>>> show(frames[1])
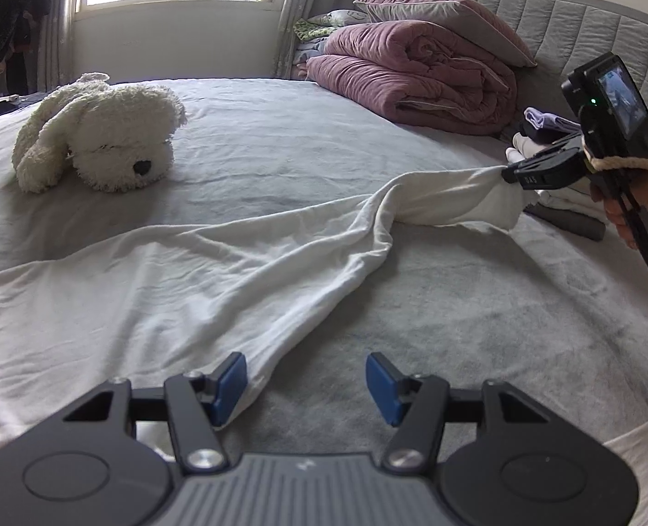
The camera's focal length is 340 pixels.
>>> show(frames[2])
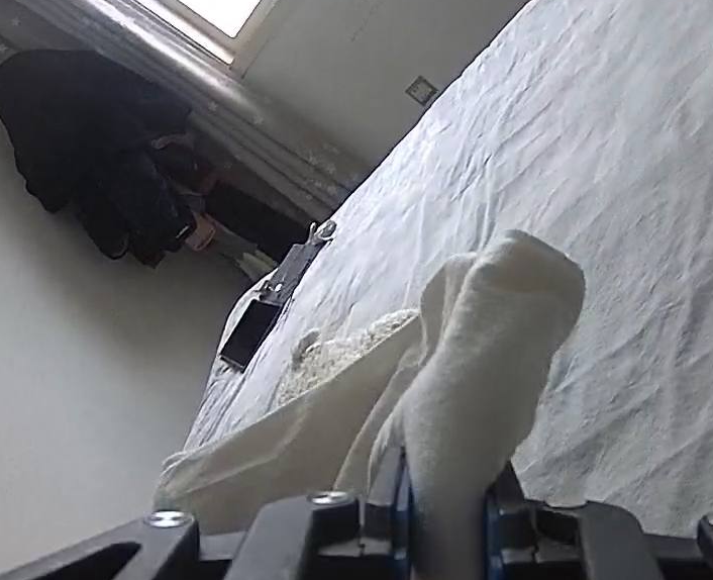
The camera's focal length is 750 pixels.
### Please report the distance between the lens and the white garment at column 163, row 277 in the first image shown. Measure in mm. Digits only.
212

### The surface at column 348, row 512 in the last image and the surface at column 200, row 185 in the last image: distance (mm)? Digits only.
2697

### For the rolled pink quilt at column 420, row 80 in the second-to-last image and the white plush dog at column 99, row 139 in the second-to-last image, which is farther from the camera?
rolled pink quilt

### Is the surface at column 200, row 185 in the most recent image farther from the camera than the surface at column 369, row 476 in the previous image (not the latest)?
Yep.

